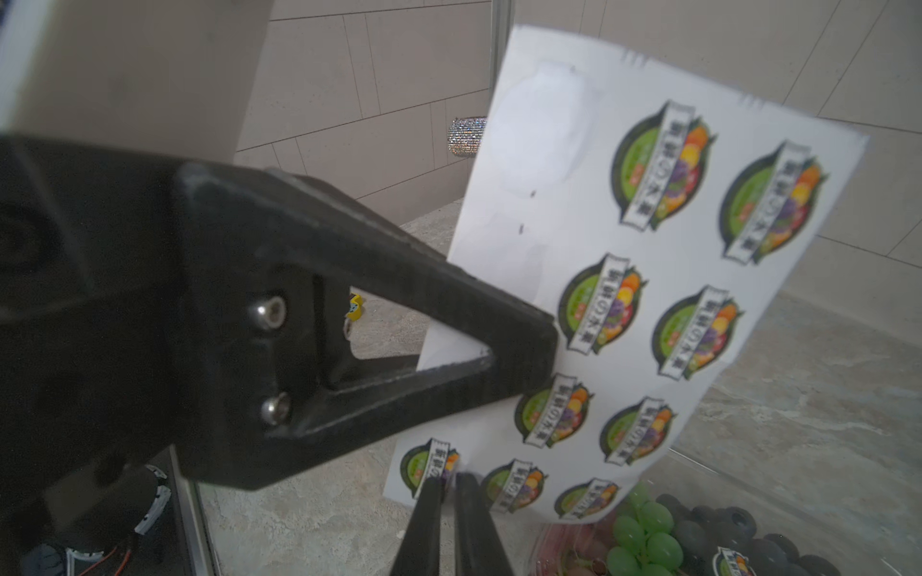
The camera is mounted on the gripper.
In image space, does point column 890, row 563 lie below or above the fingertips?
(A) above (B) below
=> B
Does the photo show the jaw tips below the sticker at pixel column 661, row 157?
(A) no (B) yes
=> B
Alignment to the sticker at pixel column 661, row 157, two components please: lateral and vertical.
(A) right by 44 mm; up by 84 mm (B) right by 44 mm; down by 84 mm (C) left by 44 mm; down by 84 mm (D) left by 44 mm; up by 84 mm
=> A
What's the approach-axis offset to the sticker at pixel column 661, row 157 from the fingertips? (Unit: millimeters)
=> 11 mm
